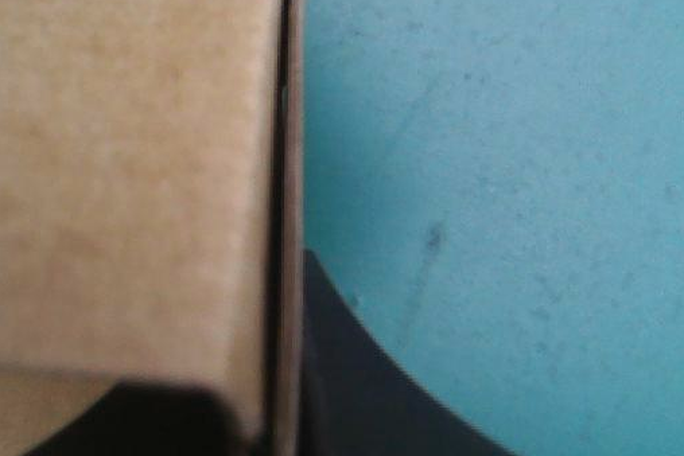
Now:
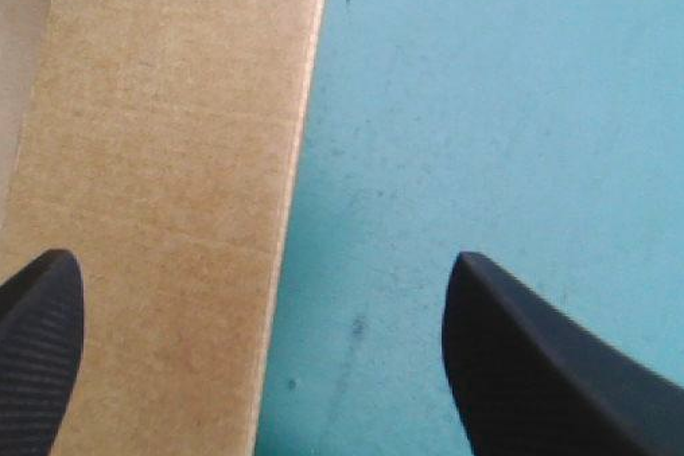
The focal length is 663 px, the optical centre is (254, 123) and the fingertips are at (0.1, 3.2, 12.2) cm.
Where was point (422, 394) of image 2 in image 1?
[511, 318]
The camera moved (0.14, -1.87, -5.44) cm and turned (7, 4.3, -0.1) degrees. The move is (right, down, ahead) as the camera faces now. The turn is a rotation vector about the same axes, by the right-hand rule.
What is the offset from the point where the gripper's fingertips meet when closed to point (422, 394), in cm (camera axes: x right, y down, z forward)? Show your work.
In image 1: (511, 318)
Lens distortion: small
Without the rotation = (511, 318) rotated by (-7, -4.3, 0.1) degrees = (465, 404)
Shift in x = 465 - 422 = 43 px
Pixels from centre = 465 - 254 = 211 px
Depth = (focal length * move right - pixels from centre * move ahead) / shift = (663 * 0.14 - 211 * (-5.44)) / 43 = (92.82 - (-1147.84)) / 43 = 1240.66 / 43 = 28.9 cm
Right of the camera = (x - centre x) * depth / focal length = (422 - 254) * 28.9 / 663 = 7.3 cm
Down from the camera = (y - centre y) * depth / focal length = (394 - 123) * 28.9 / 663 = 11.8 cm
From the fingertips = (right, down, depth) - fingertips = (7.3, 11.8, 28.9) - (0.1, 3.2, 12.2) = (7.2, 8.6, 16.7) cm
Between the fingers? no
